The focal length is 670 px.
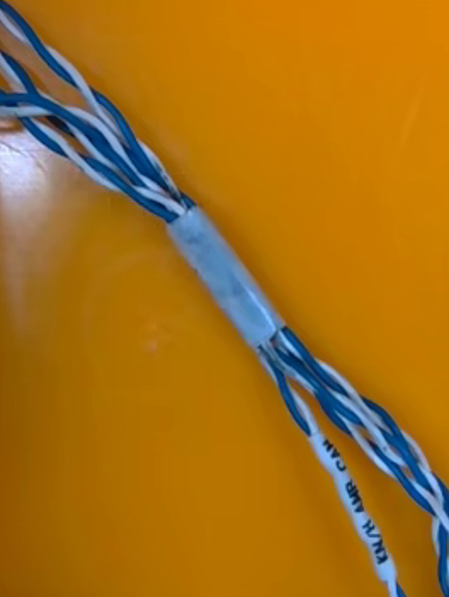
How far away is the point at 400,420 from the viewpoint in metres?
0.093

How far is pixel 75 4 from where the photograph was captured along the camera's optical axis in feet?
0.309

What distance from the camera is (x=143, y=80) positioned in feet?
0.308

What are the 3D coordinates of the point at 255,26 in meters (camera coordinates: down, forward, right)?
(-0.035, 0.092, 0.004)

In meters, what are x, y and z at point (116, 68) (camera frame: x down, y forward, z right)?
(-0.030, 0.094, -0.014)

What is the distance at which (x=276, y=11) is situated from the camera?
9.1 centimetres

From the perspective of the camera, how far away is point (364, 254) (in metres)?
0.092

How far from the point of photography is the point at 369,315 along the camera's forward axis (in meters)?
0.093

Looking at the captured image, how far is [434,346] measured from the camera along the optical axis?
0.303 feet

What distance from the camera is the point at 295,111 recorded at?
0.302ft

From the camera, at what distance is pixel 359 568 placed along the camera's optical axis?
0.096 meters

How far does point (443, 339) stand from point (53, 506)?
0.063 metres

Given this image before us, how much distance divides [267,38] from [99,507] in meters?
0.070

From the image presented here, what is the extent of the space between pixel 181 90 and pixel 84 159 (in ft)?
0.051

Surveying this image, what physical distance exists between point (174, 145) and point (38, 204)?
20mm

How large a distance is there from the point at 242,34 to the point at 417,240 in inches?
1.39

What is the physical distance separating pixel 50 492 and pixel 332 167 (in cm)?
6.2

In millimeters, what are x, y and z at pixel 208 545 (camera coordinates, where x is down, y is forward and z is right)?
(37, 98, -3)
